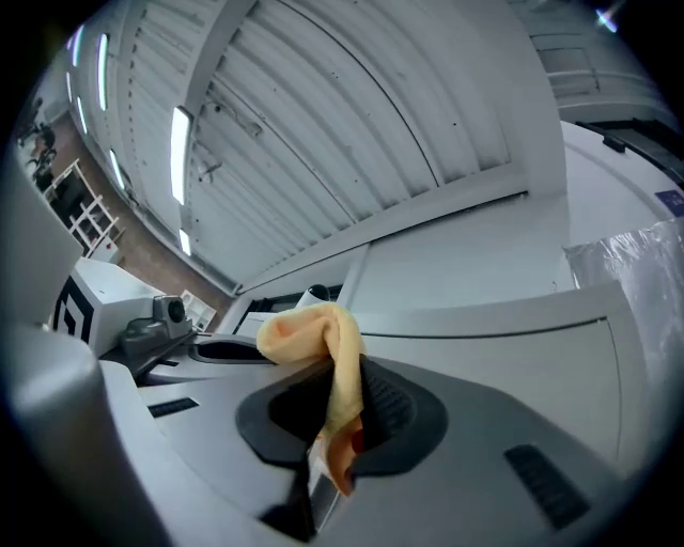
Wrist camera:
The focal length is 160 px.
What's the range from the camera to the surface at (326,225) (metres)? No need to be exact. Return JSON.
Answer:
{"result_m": 1.5}
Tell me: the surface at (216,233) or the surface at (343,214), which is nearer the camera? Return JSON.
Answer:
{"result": "surface at (343,214)"}
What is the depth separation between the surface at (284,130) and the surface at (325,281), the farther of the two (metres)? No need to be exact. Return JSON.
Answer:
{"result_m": 0.9}
